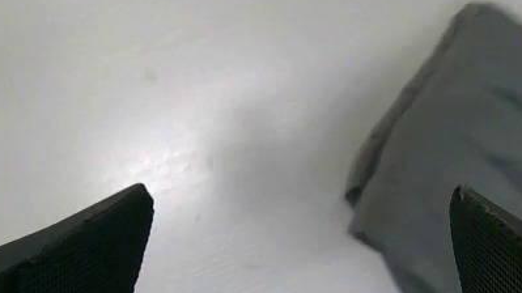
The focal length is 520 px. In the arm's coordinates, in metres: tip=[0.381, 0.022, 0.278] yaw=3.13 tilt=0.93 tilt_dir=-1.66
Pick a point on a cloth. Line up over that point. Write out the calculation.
Cloth: at (508, 117)
Going straight down, the gripper lands at: (273, 170)
Gap right in the image ≈ 0.178 m
Gap up in the image ≈ 0.043 m
Image right, in the arm's axes = (cos(yaw), sin(yaw)) = (cos(3.13), sin(3.13)) = (-1.000, 0.012)
Image up, in the arm's axes = (-sin(yaw), cos(yaw)) = (-0.012, -1.000)
Move = gap right * image right + gap up * image up = 0.178 * (-1.000, 0.012) + 0.043 * (-0.012, -1.000) = (-0.179, -0.041) m
Goal = tip + move = (0.381, 0.022) + (-0.179, -0.041) = (0.202, -0.019) m
Distance to move = sqrt((-0.179)^2 + (-0.041)^2) = 0.184 m
Lined up before the move (within 0.02 m)? 0.184 >= 0.02, so no
